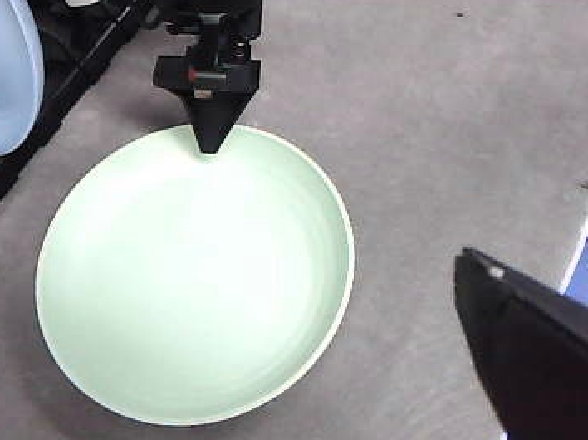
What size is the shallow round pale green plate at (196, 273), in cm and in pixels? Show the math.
True size ≈ 19.7 cm
Opposite edges: (37, 275), (352, 275)
Apparent size = 352 - 37 = 315 px
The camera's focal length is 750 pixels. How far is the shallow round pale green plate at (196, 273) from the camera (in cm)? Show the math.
Distance from the camera = focal length · true size / apparent size = 750 · 19.7 / 315 = 46.9 cm
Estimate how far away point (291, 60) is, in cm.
56.6
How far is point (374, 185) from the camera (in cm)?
49.5
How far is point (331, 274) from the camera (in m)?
0.451
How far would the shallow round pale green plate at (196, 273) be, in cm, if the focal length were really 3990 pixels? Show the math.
Distance from the camera = focal length · true size / apparent size = 3990 · 19.7 / 315 = 249.5 cm
